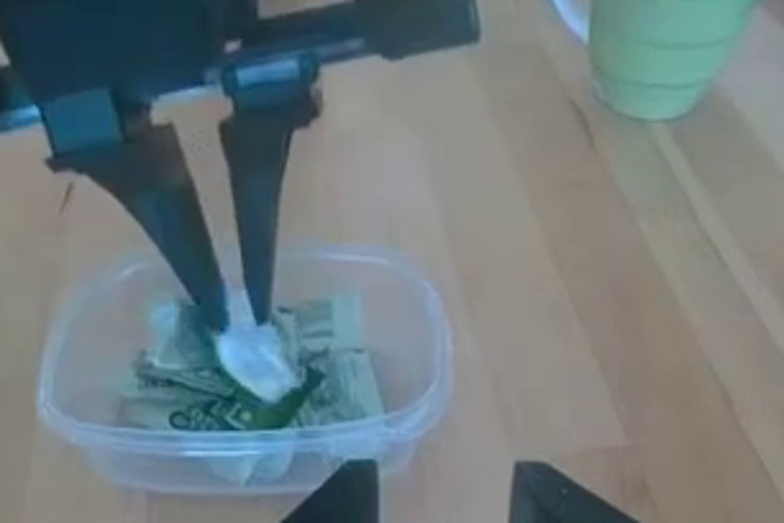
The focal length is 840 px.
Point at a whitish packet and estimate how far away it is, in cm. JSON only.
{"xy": [242, 365], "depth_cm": 30.4}
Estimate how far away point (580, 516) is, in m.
0.087
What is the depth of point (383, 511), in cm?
30.6
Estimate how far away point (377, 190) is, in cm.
43.5
